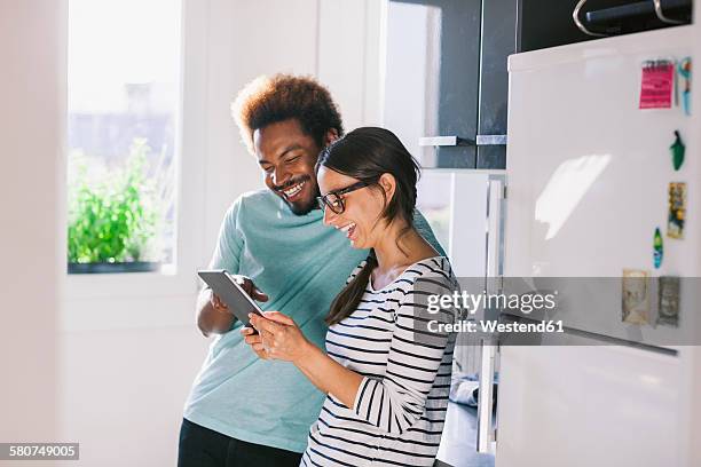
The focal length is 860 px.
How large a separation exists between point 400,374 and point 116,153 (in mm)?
2098

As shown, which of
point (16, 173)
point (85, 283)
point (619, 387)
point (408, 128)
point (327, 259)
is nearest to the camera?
point (16, 173)

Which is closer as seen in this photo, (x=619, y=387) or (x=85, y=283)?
(x=619, y=387)

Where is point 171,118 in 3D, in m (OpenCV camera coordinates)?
(-0.70, -0.45, 3.32)

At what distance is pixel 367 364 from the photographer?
1.59 metres

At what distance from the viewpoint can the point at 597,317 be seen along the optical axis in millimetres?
1451

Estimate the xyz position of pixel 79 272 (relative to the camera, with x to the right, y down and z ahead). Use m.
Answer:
(-1.00, 0.15, 3.16)

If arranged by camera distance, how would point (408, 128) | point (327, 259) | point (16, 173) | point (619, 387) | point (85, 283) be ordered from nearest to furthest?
1. point (16, 173)
2. point (619, 387)
3. point (327, 259)
4. point (408, 128)
5. point (85, 283)

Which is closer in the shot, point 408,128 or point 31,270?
point 31,270

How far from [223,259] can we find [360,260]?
38cm

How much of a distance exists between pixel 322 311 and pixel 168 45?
174cm

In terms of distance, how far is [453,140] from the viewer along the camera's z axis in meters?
2.12

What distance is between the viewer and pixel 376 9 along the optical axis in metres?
3.30

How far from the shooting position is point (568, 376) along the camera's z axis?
1.50 metres

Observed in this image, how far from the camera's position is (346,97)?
3271 mm

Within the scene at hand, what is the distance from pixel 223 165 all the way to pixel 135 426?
1048 mm

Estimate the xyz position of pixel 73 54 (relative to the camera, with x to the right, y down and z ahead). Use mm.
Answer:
(-1022, -662, 3166)

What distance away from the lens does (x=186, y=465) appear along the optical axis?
2.07 meters

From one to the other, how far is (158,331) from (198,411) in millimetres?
1243

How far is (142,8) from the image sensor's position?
10.6 feet

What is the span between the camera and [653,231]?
1.32 m

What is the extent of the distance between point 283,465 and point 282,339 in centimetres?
49

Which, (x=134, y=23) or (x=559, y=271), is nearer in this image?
(x=559, y=271)
